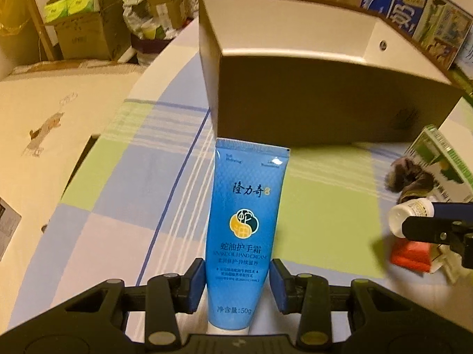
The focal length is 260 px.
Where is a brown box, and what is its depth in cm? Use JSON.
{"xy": [322, 99], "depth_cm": 23.4}
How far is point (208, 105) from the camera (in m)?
0.321
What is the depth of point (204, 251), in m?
0.221
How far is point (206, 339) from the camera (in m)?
0.060
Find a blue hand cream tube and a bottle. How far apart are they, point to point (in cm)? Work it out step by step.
Blue hand cream tube: pixel (245, 224), depth ≈ 14.2 cm
Bottle: pixel (417, 209), depth ≈ 17.4 cm
Difference across the image ≈ 14.0 cm
Depth difference = 17.4 - 14.2 = 3.2 cm
Distance = sqrt(difference across the image^2 + depth difference^2) = sqrt(14.0^2 + 3.2^2) = 14.4 cm
